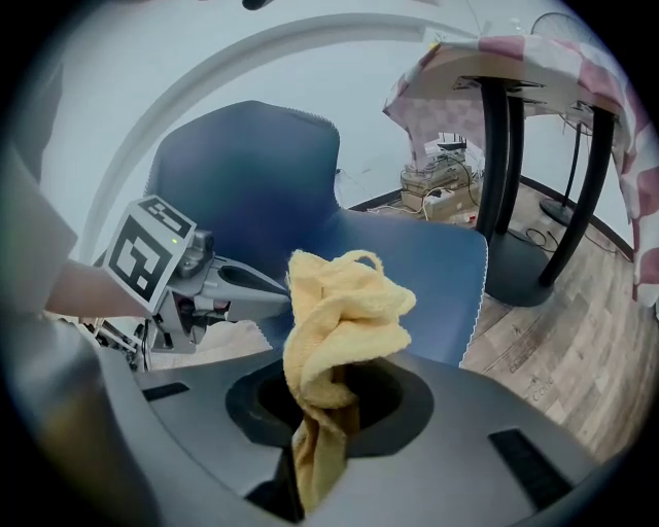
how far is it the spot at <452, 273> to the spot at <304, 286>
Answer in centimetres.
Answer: about 22.8 cm
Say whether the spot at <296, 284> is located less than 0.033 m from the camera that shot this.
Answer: no
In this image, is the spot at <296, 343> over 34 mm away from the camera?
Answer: yes
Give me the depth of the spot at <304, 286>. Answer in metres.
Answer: about 0.081 m
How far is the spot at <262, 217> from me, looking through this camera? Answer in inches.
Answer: about 12.8 in
